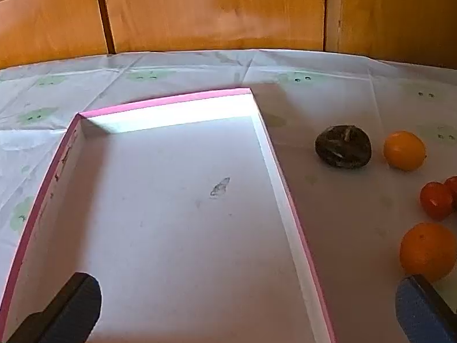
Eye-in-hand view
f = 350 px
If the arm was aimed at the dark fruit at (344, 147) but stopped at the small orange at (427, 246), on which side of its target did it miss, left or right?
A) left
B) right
B) right
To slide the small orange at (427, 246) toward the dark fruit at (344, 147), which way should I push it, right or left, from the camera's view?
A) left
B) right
A) left
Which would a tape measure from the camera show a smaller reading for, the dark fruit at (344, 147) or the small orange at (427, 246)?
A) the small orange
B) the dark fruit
A) the small orange
